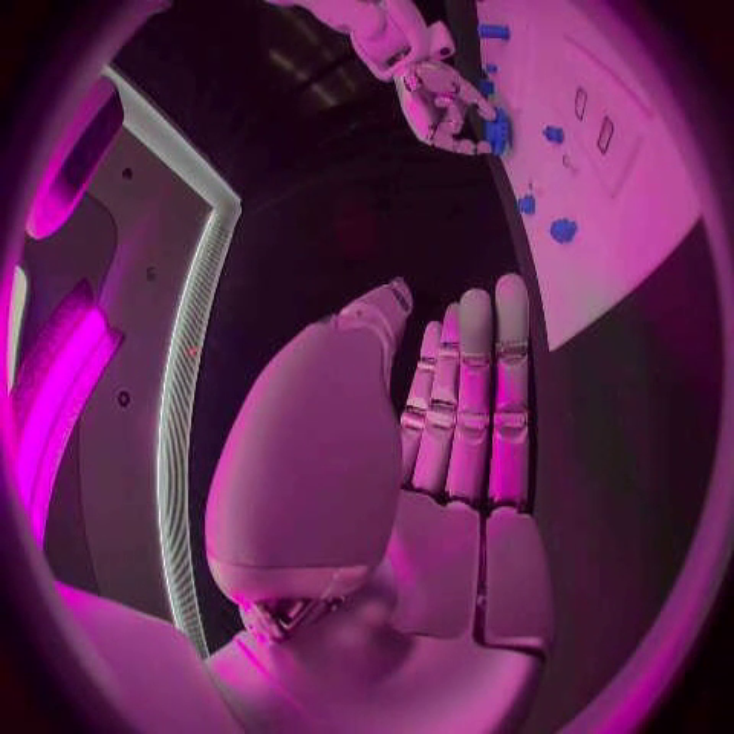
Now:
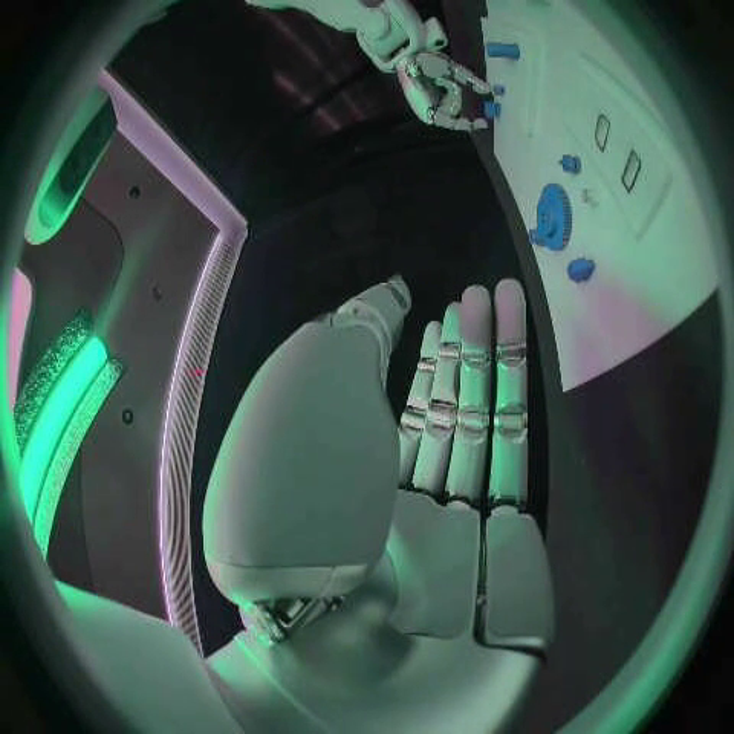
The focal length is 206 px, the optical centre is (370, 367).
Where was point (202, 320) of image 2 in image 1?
[196, 299]
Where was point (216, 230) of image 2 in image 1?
[209, 207]
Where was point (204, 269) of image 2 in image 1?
[198, 248]
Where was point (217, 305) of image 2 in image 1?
[212, 283]
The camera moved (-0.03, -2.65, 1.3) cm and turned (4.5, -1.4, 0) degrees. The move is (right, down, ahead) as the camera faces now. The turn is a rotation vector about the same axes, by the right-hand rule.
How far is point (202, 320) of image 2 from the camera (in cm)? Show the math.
Match in image 1: (196, 299)
Lens distortion: too large to triangulate
Depth by eye ≈ 119.6 cm
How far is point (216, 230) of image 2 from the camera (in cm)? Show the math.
Match in image 1: (209, 207)
Lens distortion: too large to triangulate
Depth by eye ≈ 125.6 cm
